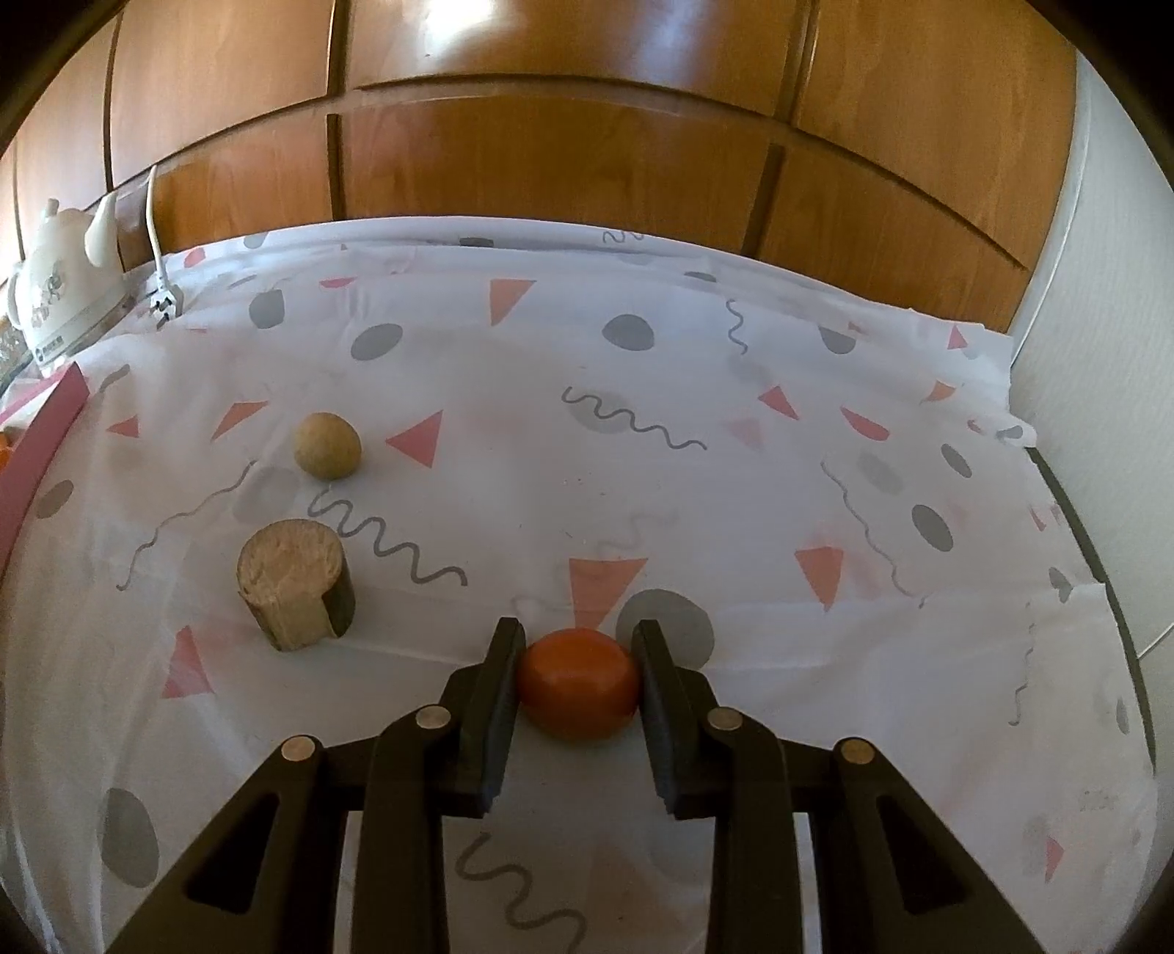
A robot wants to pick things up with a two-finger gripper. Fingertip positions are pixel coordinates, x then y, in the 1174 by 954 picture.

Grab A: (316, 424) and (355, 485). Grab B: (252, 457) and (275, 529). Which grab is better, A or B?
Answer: A

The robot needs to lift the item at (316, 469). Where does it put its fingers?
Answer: [[302, 416], [362, 506]]

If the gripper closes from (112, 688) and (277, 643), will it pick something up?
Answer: No

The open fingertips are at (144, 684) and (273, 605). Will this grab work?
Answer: No

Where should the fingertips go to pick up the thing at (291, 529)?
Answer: [[233, 644], [376, 541]]

